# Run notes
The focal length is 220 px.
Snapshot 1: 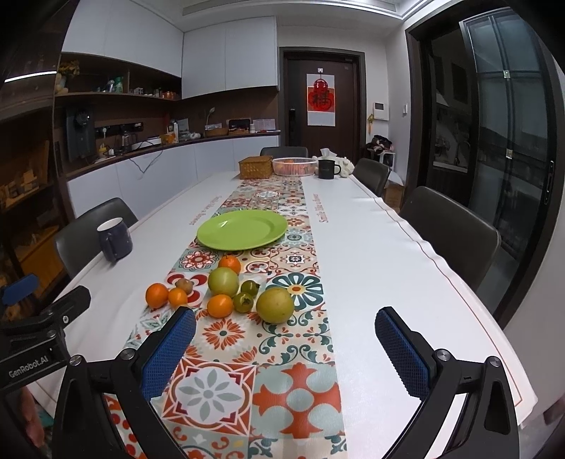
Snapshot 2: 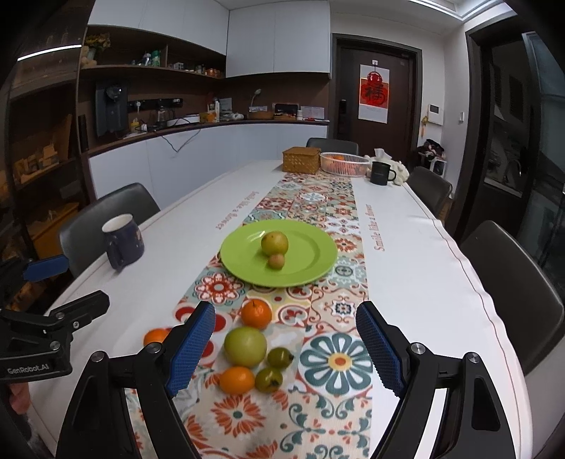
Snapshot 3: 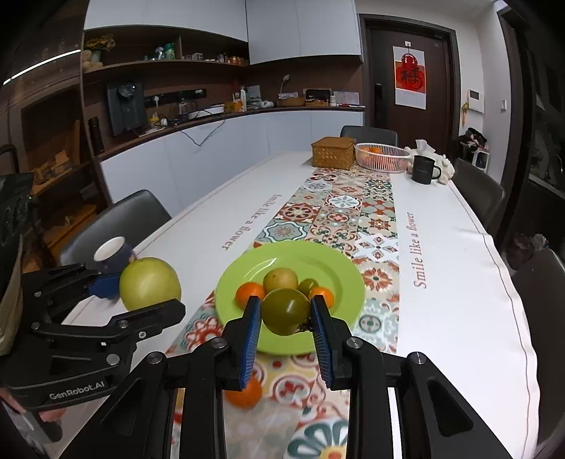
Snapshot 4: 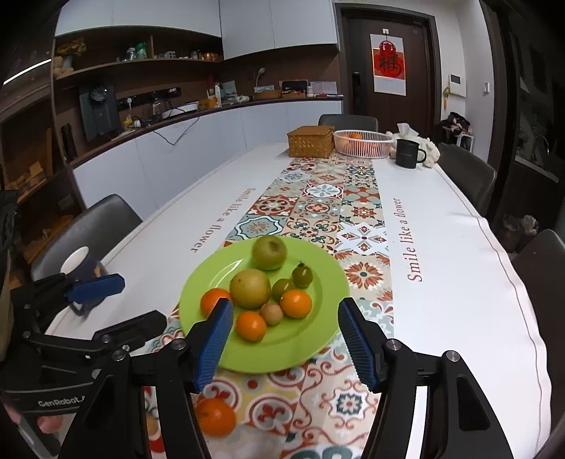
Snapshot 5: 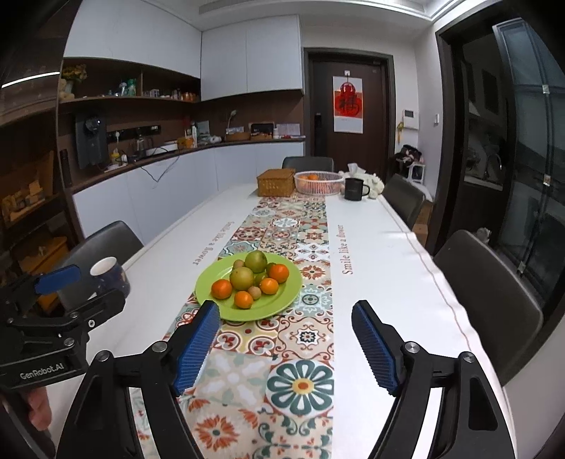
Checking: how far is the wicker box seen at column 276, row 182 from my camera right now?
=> 986 mm or so.
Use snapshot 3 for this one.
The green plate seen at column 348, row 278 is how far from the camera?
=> 320 mm or so.
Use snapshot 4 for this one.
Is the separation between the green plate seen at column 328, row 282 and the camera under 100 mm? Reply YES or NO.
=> NO
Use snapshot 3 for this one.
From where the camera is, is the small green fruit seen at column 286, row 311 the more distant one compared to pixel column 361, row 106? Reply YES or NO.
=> NO
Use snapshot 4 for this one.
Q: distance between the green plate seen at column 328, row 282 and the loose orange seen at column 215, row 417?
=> About 204 mm apart.
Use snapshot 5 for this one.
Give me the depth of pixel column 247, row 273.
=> Estimated at 411 mm.
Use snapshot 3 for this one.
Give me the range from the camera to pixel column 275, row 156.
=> 1060 mm from the camera.
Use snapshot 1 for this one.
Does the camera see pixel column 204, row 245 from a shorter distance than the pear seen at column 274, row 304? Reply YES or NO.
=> NO
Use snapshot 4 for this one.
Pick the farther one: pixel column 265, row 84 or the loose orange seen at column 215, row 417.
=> Farther: pixel column 265, row 84
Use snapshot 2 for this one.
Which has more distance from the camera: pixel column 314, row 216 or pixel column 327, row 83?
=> Pixel column 327, row 83 is the farther one.
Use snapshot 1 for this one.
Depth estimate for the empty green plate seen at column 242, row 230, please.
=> Somewhere near 534 mm.
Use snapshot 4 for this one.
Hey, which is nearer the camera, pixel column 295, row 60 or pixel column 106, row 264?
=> I'd say pixel column 106, row 264.
